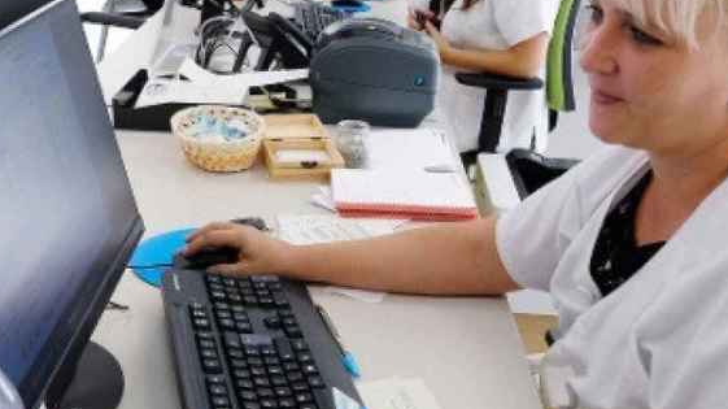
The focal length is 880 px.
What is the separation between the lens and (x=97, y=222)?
105cm

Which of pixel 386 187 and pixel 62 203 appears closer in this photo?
pixel 62 203

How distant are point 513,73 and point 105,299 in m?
2.12

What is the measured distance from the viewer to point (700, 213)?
3.24 feet

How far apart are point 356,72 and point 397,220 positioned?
54cm

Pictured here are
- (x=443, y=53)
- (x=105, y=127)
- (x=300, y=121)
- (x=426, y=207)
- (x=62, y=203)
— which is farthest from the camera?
(x=443, y=53)

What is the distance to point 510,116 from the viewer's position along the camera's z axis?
320 cm

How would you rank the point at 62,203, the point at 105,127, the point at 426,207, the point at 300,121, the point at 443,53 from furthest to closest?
the point at 443,53 → the point at 300,121 → the point at 426,207 → the point at 105,127 → the point at 62,203

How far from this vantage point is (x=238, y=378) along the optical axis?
102cm

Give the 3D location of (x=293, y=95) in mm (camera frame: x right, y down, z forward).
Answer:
(-174, -269, 2154)

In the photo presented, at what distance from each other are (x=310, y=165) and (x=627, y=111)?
2.75ft

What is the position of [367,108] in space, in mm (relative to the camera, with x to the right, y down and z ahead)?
(7, -222, 2027)

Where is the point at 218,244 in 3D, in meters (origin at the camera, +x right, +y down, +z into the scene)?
(-0.22, 0.06, 1.31)

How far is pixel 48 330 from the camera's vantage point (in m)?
0.87

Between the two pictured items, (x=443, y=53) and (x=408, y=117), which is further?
(x=443, y=53)

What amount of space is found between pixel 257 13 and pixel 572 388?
1722mm

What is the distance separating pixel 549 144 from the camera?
167 inches

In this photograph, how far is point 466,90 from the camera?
123 inches

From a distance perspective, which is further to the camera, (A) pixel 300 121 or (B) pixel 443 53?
(B) pixel 443 53

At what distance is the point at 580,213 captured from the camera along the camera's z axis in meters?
1.28

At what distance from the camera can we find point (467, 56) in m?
2.94

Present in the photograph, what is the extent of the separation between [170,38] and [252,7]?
0.41 meters

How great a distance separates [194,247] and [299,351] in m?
0.29
